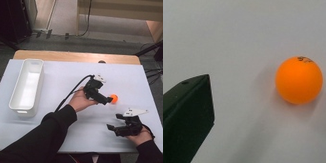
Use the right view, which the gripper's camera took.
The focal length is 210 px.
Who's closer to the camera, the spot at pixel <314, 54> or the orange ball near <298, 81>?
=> The orange ball near <298, 81> is nearer the lens.
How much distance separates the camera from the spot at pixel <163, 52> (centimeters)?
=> It's 20.7 centimeters away.
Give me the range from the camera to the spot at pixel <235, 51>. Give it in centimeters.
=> It's 20.9 centimeters away.
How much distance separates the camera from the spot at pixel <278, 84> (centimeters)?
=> About 16.6 centimeters from the camera.
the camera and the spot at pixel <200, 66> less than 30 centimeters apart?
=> Yes.
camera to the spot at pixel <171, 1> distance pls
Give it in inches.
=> Looks like 9.5 inches.
